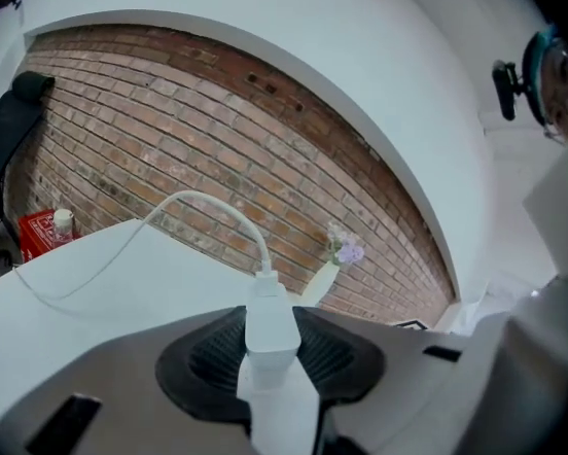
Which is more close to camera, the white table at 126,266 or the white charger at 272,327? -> The white charger
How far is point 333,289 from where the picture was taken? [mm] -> Roughly 715 mm
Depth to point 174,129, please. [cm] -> Roughly 39.4 cm
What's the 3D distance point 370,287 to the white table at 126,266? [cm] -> Roughly 104.1 cm
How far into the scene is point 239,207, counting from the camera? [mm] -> Roughly 514 mm
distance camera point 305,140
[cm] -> Roughly 52.2 cm
